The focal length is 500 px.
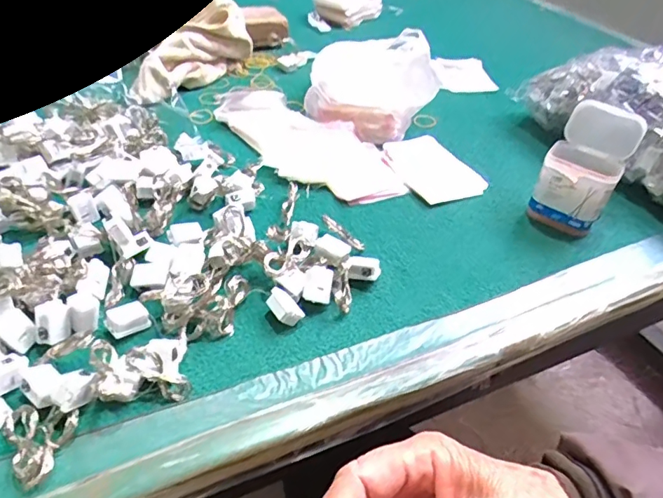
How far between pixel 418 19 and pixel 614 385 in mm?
906

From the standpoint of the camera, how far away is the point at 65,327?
13.72 inches

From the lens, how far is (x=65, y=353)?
1.075ft

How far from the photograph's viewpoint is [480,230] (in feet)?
1.600

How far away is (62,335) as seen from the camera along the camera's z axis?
0.346m

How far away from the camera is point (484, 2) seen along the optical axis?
112.2 centimetres

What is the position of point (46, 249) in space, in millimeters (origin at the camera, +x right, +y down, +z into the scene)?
(-216, 0, 380)

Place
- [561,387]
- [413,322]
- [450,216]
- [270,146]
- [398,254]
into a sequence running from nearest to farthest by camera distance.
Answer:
[413,322]
[398,254]
[450,216]
[270,146]
[561,387]

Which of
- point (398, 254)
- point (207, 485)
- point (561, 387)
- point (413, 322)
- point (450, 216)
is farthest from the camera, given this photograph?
point (561, 387)

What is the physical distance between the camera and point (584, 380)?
1.069 metres

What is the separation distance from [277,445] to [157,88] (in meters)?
0.440

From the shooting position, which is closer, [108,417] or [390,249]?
[108,417]

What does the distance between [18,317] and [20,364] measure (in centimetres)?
4.0

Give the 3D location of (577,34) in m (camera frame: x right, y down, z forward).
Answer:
(0.441, -0.386, 0.901)

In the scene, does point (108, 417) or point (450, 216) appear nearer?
point (108, 417)

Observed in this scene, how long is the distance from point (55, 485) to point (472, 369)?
0.918ft

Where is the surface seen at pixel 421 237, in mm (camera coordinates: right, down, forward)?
(85, -11, 474)

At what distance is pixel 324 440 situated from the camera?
0.341 metres

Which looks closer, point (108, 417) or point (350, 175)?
point (108, 417)

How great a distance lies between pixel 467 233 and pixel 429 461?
29.0cm

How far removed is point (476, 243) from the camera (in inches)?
18.71

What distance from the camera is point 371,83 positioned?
22.34 inches

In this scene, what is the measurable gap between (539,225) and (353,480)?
14.29 inches
